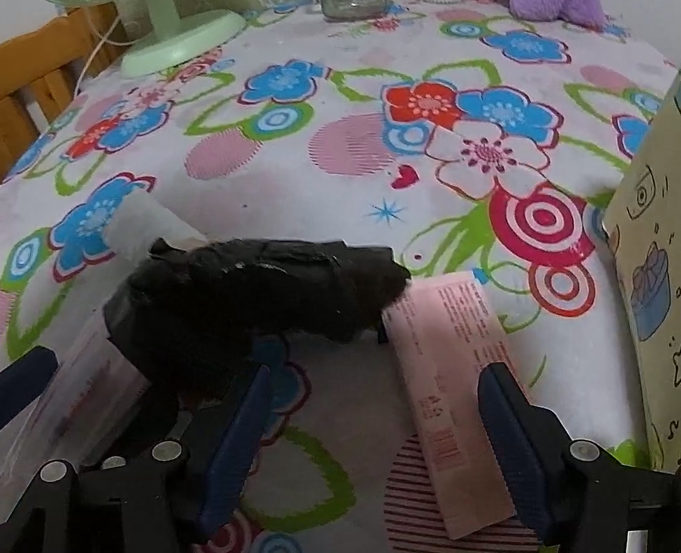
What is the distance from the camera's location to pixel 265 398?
0.107m

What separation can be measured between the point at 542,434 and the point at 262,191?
180 mm

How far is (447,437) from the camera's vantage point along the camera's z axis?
0.116m

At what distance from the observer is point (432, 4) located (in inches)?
15.76

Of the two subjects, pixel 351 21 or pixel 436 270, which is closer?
pixel 436 270

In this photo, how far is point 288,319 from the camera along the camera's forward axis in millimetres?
130

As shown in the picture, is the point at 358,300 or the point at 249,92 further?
the point at 249,92

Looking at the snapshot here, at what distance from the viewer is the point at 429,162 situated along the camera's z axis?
0.679 feet

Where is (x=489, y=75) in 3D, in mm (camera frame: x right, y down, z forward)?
(109, -150, 264)

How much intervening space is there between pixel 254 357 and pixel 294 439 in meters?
0.037

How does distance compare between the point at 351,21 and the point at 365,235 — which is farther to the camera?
the point at 351,21

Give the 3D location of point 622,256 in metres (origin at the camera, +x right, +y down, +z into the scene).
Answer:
(0.107, -0.007, 0.129)

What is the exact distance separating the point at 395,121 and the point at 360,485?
0.202 metres

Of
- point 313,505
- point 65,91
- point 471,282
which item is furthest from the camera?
point 65,91

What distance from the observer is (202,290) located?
0.117m

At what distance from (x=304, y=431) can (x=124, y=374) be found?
6.3cm

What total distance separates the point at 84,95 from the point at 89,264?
0.357 meters

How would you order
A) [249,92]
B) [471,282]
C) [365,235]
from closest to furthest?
1. [471,282]
2. [365,235]
3. [249,92]

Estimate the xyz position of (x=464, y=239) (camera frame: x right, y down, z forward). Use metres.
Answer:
(0.054, -0.016, 0.171)

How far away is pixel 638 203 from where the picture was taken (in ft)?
0.374

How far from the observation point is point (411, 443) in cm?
12.3

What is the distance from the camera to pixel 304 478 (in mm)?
121

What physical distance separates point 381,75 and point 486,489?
0.912 feet
